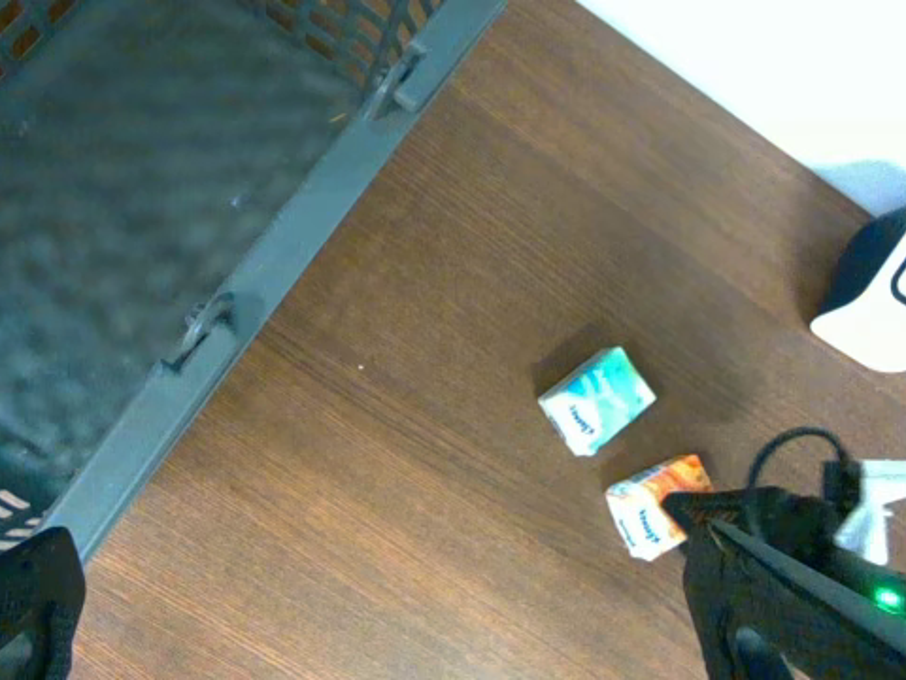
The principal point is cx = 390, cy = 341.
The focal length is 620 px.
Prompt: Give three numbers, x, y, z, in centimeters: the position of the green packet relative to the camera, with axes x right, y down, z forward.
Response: 16.0, 4.1, 46.1

